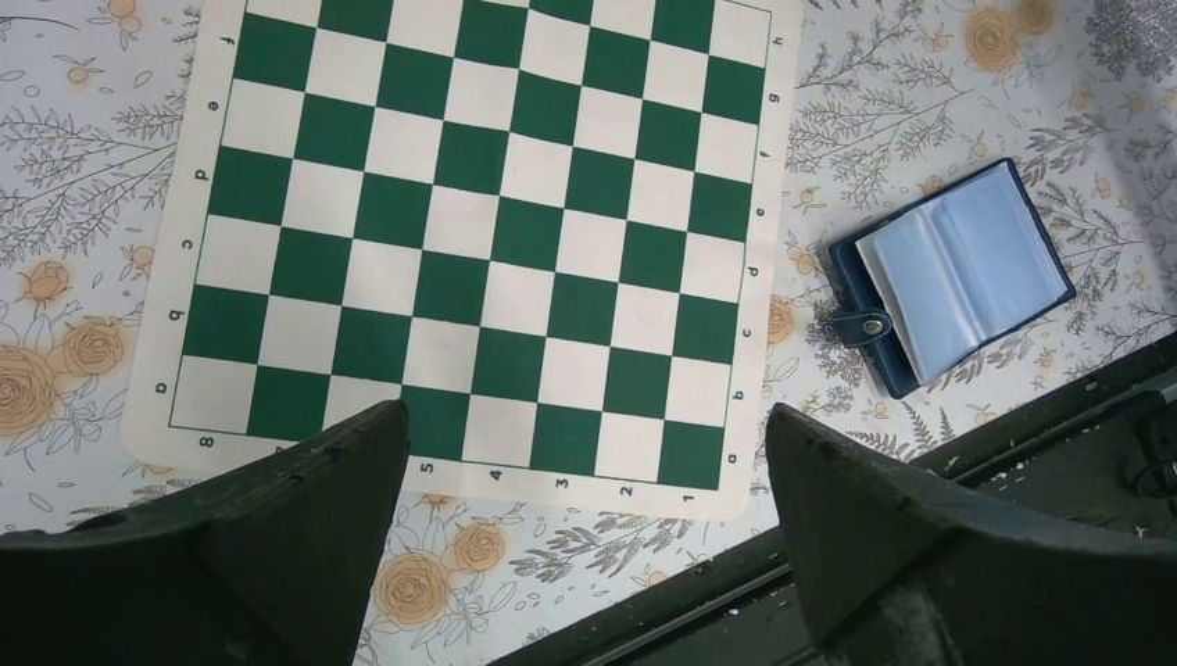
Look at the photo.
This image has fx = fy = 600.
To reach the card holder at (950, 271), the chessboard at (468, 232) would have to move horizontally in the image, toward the right.
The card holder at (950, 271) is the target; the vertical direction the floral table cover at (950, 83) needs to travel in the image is down.
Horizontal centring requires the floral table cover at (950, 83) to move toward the left.
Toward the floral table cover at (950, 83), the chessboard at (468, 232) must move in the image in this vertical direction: up.
